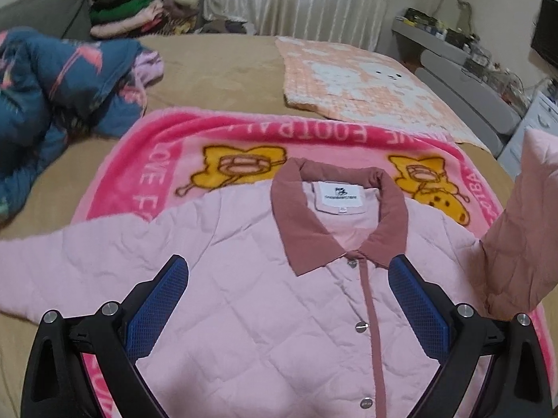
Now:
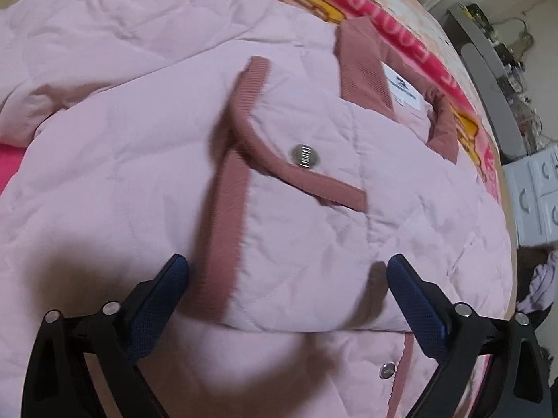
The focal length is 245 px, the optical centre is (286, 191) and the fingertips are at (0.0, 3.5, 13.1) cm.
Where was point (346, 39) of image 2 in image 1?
[275, 198]
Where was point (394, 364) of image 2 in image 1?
[370, 398]
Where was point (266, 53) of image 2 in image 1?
[230, 249]
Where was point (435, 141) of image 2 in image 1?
[381, 225]
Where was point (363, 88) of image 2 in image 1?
[297, 234]
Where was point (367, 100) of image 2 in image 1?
[304, 240]
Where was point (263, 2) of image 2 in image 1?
[215, 202]
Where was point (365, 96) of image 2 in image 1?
[301, 239]
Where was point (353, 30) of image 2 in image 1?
[278, 187]
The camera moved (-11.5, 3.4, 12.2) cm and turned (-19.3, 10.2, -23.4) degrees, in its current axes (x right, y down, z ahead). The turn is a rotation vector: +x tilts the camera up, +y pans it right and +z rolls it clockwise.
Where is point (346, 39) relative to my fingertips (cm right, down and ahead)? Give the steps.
In image 1: (275, 198)
Lens distortion: too large to triangulate
Depth by eye: about 21.0 cm
Right of the camera: about 6.1 cm
Down from the camera: about -15.5 cm
From the fingertips = (right, down, depth) - fingertips = (6.1, -15.5, 21.0) - (0.0, 3.5, 13.1) = (6.1, -19.0, 7.9) cm
Is that point where the fingertips would close? no
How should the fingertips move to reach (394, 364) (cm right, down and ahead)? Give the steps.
In image 1: (370, 398)
Lens distortion: too large to triangulate
Depth by eye: about 14.2 cm
Right of the camera: about 8.4 cm
Down from the camera: about 13.5 cm
From the fingertips = (right, down, depth) - fingertips = (8.4, 13.5, 14.2) - (0.0, 3.5, 13.1) = (8.4, 10.0, 1.1) cm
Is that point where the fingertips would close? no
